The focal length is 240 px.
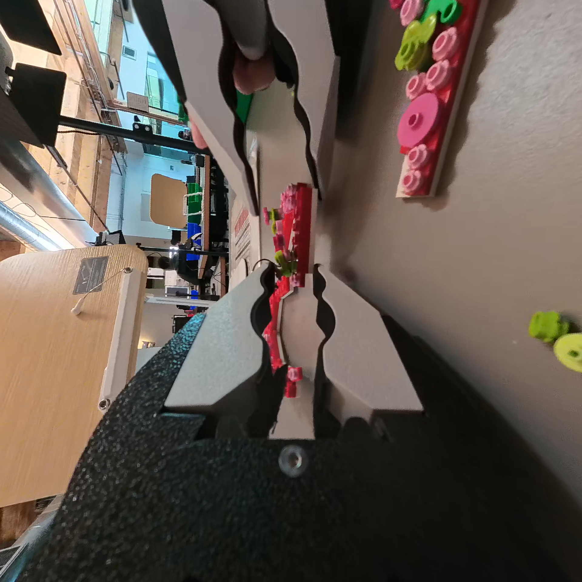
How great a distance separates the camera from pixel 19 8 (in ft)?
1.328

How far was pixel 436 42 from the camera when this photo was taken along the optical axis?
78mm

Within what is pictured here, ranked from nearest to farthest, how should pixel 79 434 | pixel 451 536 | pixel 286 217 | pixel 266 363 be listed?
1. pixel 451 536
2. pixel 266 363
3. pixel 286 217
4. pixel 79 434

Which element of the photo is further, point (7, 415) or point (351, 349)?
point (7, 415)

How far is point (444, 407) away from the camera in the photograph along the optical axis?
6.3 centimetres

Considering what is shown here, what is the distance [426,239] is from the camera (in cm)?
9.3

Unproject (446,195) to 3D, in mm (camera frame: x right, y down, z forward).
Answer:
(55, -33, 86)

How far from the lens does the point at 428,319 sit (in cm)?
9.1

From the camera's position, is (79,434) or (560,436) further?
(79,434)

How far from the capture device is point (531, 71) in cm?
6.5

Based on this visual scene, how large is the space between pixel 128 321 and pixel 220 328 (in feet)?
1.065

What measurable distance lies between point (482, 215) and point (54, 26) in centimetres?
699.8

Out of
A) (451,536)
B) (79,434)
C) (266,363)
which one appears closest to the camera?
(451,536)

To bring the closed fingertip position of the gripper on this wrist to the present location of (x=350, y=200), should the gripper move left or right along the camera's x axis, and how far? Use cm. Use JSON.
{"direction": "right", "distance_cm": 3.3}

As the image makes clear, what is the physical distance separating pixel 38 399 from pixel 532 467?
0.445 meters

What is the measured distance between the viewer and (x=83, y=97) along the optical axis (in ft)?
16.346

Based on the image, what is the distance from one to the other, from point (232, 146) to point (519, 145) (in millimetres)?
117

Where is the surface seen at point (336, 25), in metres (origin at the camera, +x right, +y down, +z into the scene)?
(0.021, -0.123, 0.113)

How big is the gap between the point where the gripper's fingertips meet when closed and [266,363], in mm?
86

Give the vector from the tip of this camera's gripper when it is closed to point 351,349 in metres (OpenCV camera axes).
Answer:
(0.019, 0.034, -0.072)

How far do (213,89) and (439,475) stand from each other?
168mm

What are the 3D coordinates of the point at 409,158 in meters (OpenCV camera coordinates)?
(0.042, -0.047, 0.087)

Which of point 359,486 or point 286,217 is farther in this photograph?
point 286,217

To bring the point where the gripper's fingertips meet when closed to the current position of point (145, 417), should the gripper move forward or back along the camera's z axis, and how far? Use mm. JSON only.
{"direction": "back", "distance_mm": 91}

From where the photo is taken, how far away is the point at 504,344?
0.069 m

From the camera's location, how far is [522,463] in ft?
0.213

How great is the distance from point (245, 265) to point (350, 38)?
270 millimetres
